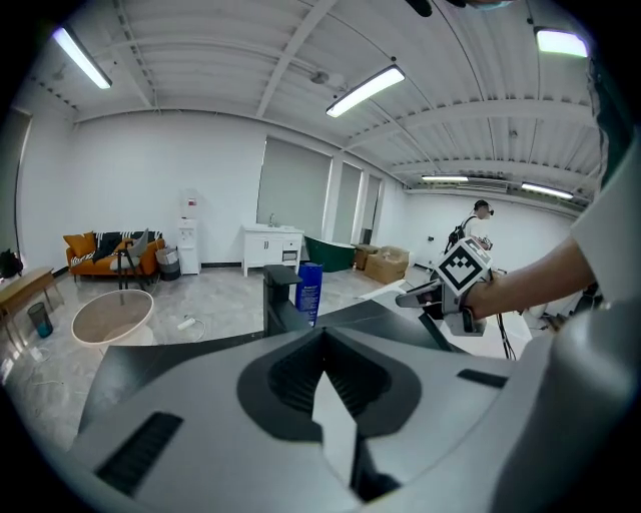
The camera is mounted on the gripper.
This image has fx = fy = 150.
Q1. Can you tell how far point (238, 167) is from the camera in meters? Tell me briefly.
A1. 2.15 metres.

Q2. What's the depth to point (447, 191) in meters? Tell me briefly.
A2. Looks like 3.47 metres.

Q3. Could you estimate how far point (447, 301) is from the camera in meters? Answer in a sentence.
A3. Its depth is about 0.20 metres.

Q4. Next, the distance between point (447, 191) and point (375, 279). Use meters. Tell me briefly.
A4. 3.54 metres

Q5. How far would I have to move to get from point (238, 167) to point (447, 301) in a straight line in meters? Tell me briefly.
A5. Best guess: 2.96 metres.

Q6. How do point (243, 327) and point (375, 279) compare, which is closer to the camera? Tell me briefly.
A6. Should be point (243, 327).

